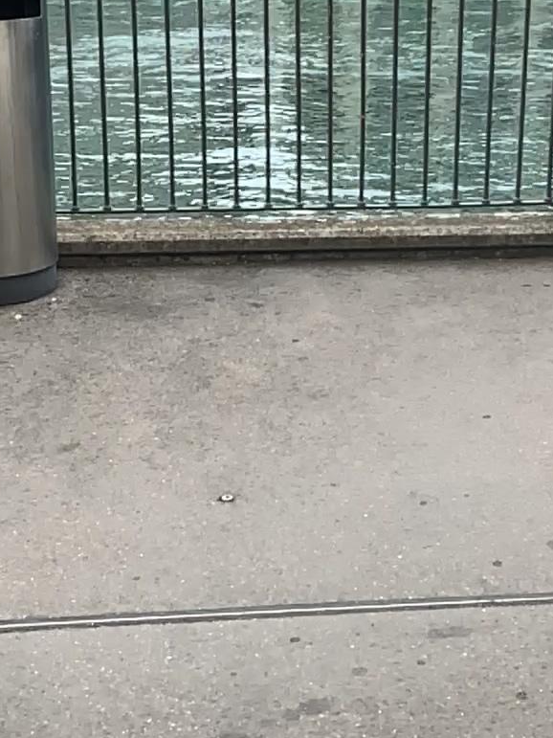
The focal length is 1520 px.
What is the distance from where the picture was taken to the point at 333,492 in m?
3.76

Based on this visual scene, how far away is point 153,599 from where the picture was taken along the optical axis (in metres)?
3.25

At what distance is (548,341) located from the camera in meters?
4.79

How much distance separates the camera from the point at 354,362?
466 cm

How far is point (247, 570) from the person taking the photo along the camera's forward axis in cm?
337

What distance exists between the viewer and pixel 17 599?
3257mm
